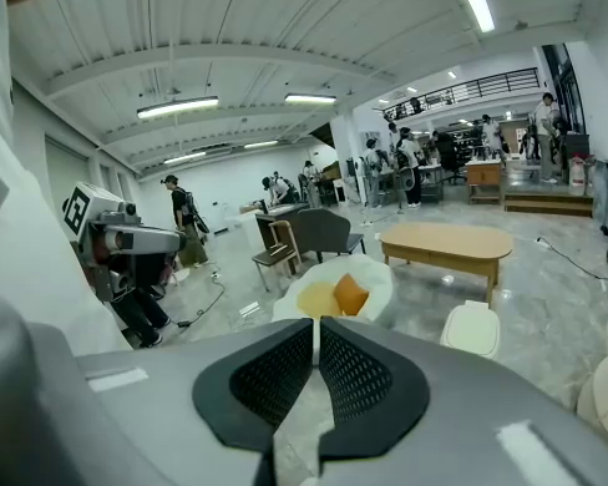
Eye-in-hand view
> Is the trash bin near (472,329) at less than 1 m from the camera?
yes
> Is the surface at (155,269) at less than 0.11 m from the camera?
no
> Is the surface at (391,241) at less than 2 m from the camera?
yes
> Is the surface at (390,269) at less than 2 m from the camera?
yes
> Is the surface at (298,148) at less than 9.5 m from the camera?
yes
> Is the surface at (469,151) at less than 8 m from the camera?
yes
